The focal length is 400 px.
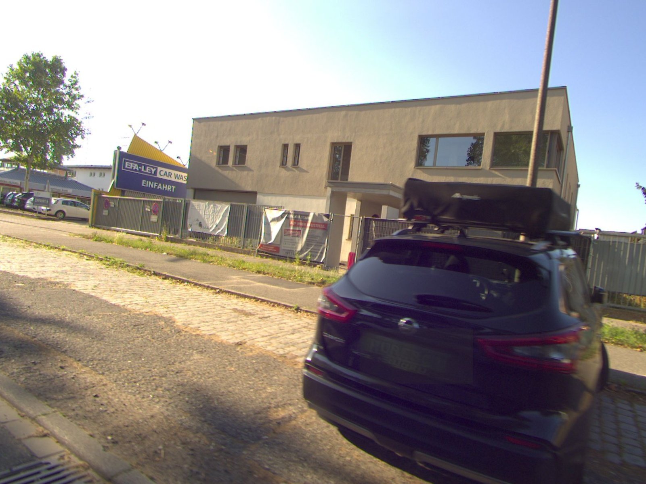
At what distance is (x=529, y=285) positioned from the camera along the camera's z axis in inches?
86.0

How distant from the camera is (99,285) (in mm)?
8100

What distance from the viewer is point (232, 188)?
24966mm

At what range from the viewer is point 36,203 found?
32.3m

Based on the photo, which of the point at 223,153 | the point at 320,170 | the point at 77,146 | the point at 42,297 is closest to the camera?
the point at 42,297

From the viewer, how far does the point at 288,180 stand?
883 inches

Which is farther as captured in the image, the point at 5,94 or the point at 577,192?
the point at 5,94

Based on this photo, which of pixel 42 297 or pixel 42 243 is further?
pixel 42 243

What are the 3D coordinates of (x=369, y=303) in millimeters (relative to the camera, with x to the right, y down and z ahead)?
(283, 356, 2369)

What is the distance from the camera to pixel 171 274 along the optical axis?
9.79 m

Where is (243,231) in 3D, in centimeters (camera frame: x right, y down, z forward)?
(-335, -41, 1728)

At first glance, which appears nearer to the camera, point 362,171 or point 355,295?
point 355,295

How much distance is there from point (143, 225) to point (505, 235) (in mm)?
22445

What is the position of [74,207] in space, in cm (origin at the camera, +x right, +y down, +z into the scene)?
(-1875, -245, 3161)

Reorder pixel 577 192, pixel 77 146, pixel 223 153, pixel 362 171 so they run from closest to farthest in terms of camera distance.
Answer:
pixel 362 171
pixel 223 153
pixel 577 192
pixel 77 146

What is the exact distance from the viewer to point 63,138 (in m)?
40.0

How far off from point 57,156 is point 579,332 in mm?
48077

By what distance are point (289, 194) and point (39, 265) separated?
13.8 m

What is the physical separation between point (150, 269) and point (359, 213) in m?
8.72

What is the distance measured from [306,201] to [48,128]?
98.4 ft

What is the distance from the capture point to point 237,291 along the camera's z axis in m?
8.52

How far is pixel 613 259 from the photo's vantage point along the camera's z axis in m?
9.70

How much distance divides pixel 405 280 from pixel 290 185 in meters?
19.8
